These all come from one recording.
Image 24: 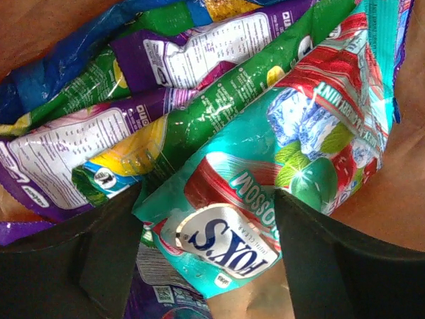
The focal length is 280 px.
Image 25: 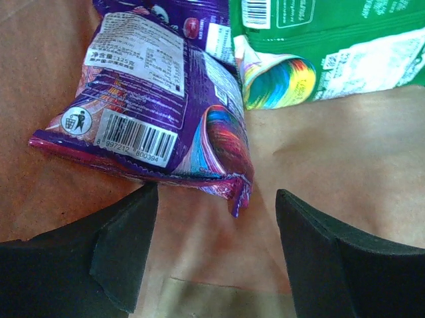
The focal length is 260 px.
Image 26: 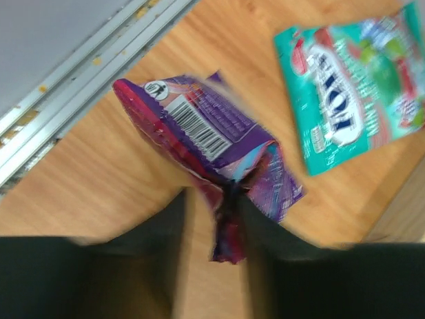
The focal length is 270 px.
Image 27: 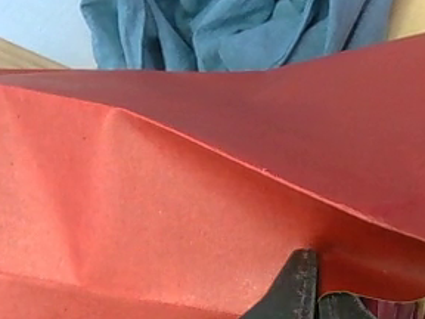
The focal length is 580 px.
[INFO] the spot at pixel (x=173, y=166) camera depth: 15.4 centimetres
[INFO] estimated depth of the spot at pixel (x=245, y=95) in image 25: 20.5 centimetres
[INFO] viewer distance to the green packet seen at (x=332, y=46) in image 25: 17.2 centimetres
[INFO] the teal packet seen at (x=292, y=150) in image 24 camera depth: 13.6 centimetres
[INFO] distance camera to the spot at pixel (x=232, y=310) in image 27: 14.6 centimetres
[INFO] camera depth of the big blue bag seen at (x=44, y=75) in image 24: 14.9 centimetres
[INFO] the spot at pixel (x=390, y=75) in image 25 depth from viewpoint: 20.2 centimetres
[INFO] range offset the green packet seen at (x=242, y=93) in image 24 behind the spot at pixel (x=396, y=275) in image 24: 8.5 centimetres
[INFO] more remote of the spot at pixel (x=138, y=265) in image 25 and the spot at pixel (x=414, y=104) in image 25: the spot at pixel (x=414, y=104) in image 25
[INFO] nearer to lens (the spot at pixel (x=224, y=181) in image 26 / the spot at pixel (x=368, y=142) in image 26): the spot at pixel (x=224, y=181) in image 26
